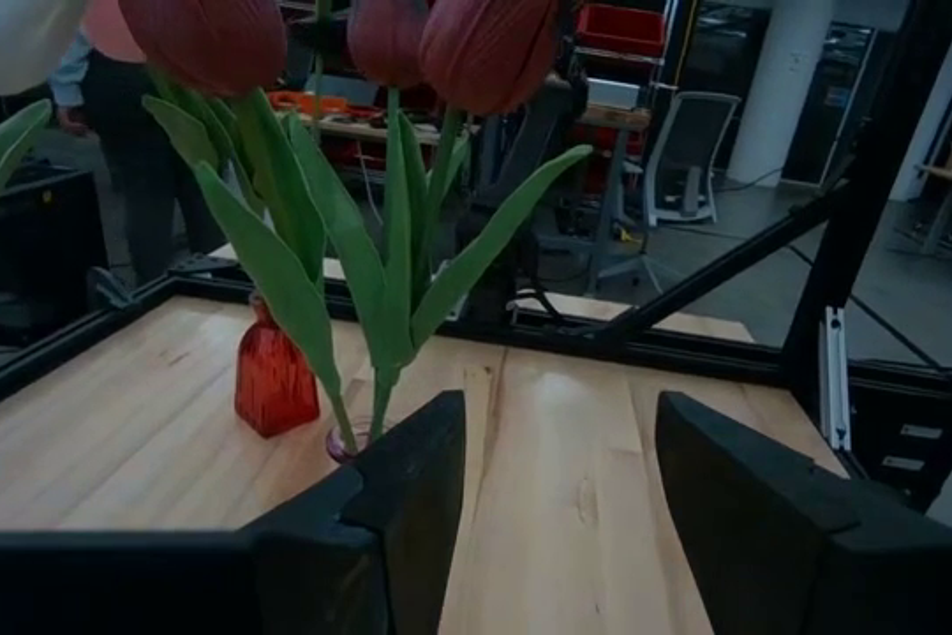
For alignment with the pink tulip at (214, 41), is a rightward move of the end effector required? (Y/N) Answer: N
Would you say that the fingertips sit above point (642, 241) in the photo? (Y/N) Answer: N.
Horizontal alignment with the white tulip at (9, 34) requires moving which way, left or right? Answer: Confirmed: left.
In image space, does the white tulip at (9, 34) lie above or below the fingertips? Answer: In the image, the white tulip at (9, 34) is above the fingertips.
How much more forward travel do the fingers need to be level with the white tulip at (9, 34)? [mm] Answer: It's 41mm.
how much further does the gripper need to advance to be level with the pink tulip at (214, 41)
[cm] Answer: It's 5.2cm.
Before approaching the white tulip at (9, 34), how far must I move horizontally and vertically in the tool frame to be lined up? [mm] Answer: Shift 122mm to the left and 72mm up.
